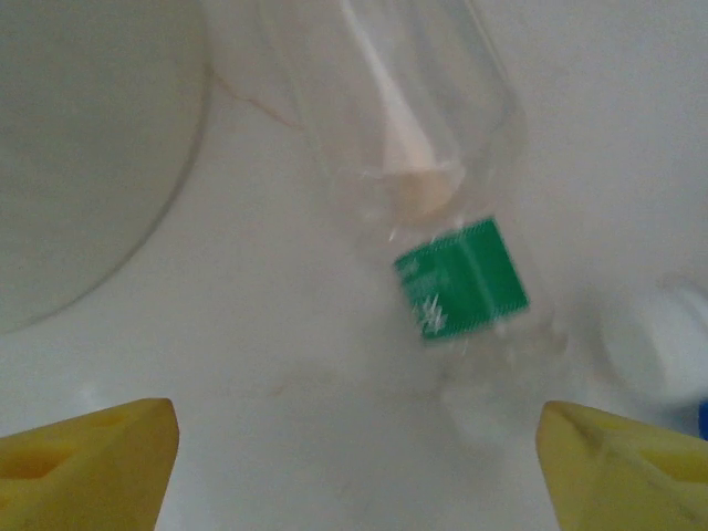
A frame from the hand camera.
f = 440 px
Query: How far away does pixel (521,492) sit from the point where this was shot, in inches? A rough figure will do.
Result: About 6 in.
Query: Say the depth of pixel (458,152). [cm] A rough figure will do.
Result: About 17 cm.
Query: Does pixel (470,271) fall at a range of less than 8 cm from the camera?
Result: No.
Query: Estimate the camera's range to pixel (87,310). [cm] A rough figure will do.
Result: About 18 cm.
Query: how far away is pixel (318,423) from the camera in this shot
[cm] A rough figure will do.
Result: About 16 cm.
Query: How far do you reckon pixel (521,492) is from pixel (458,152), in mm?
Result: About 129 mm.
